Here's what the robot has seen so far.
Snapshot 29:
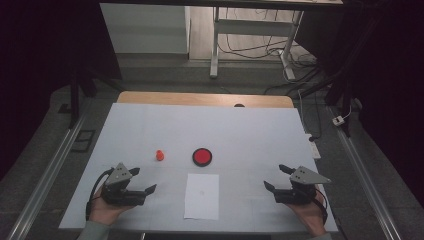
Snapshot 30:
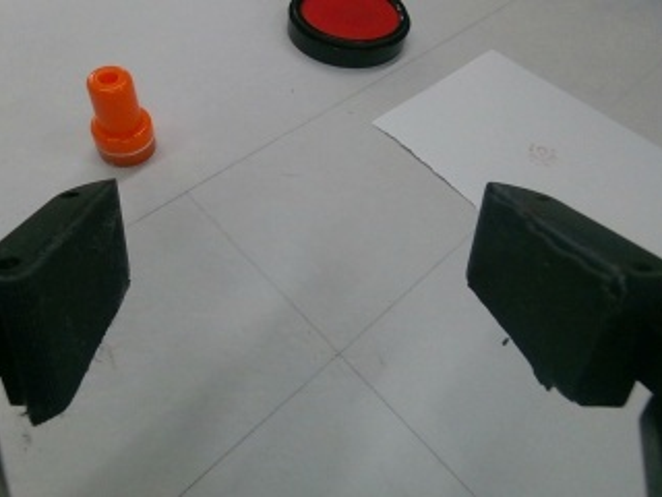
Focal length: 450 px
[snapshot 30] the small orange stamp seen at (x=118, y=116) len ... 1.5 in.
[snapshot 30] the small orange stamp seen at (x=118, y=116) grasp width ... 0.9 in.
